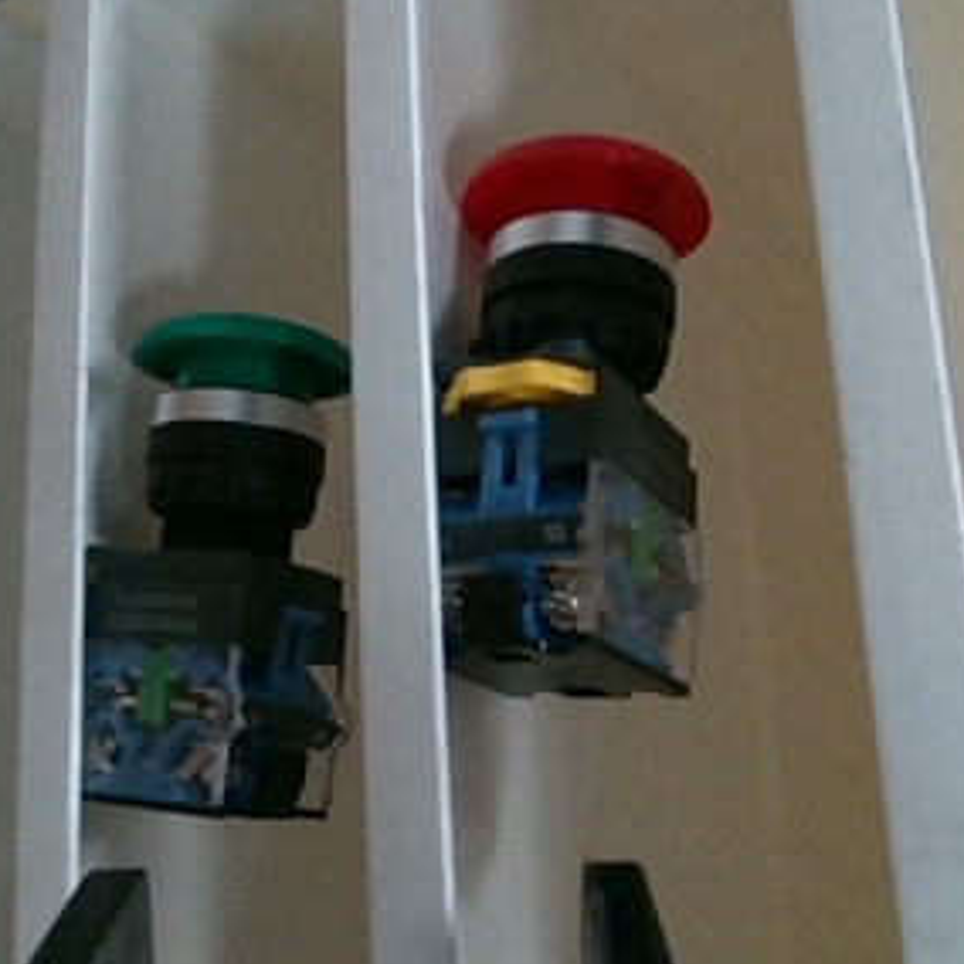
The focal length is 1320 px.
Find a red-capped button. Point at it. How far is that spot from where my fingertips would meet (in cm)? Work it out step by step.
Where the fingertips would meet: pixel (369, 933), depth: about 16.4 cm
Red-capped button: pixel (571, 168), depth: about 19.2 cm
Ahead = object depth - fingertip depth = 19.2 - 16.4 = 2.8 cm
Right of the fingertips: about 2.8 cm
Down from the fingertips: about -10.1 cm
Straight-line distance = sqrt(ahead^2 + right^2 + down^2) = sqrt(2.8^2 + 2.8^2 + (-10.1)^2) = 10.8 cm
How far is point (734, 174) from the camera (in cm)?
29.7
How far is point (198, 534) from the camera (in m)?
0.21
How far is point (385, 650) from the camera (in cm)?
17.3
